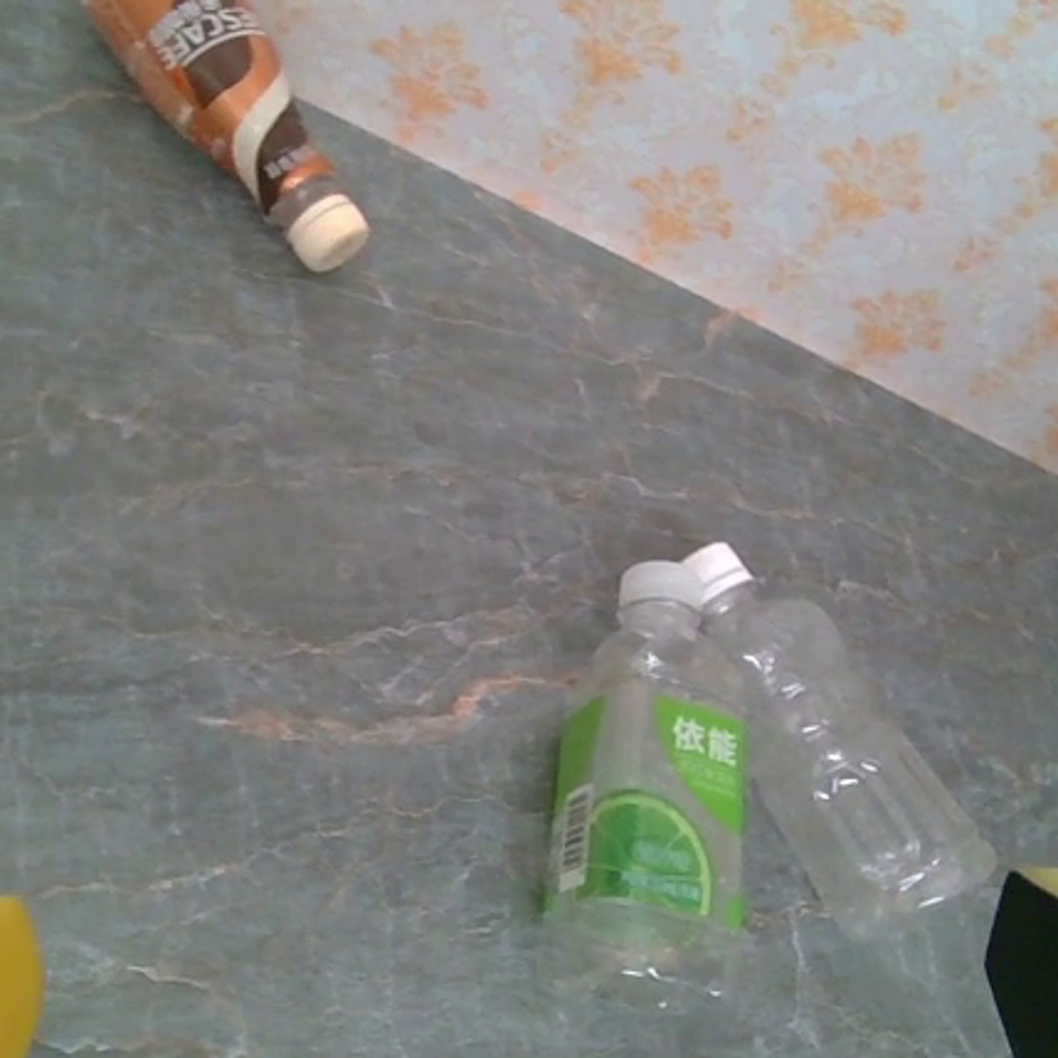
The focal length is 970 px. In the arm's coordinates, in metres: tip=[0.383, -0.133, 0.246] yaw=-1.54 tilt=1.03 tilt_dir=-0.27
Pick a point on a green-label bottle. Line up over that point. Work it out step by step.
Green-label bottle: pixel (654, 805)
Spot straight below the gripper: (156, 1041)
Error right in the picture ≈ 0.137 m
Error up in the picture ≈ 0.070 m
Picture right, in the arm's axes = (cos(yaw), sin(yaw)) = (cos(-1.54), sin(-1.54)) = (0.031, -1.000)
Picture up, in the arm's axes = (-sin(yaw), cos(yaw)) = (1.000, 0.031)
Move = error right × picture right + error up × picture up = 0.137 × (0.031, -1.000) + 0.070 × (1.000, 0.031) = (0.074, -0.135) m
Target = tip + move = (0.383, -0.133) + (0.074, -0.135) = (0.457, -0.268) m
Length of the move = √(0.074² + (-0.135)²) = 0.154 m
Already lined up (within 0.02 m)? 0.154 ≥ 0.02, so no
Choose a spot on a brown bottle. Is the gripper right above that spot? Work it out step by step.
Brown bottle: pixel (215, 70)
Spot straight below the gripper: (156, 1041)
Error right in the picture ≈ -0.043 m, ignoring height (the point only appears right of the landing spot because of the viewpoint)
Error up in the picture ≈ 0.351 m
Picture right, in the arm's axes = (cos(yaw), sin(yaw)) = (cos(-1.54), sin(-1.54)) = (0.031, -1.000)
Picture up, in the arm's axes = (-sin(yaw), cos(yaw)) = (1.000, 0.031)
Move = error right × picture right + error up × picture up = -0.043 × (0.031, -1.000) + 0.351 × (1.000, 0.031) = (0.350, 0.054) m
Target = tip + move = (0.383, -0.133) + (0.350, 0.054) = (0.733, -0.079) m
Length of the move = √(0.350² + 0.054²) = 0.354 m
Lined up (within 0.02 m)? 0.354 ≥ 0.02, so no
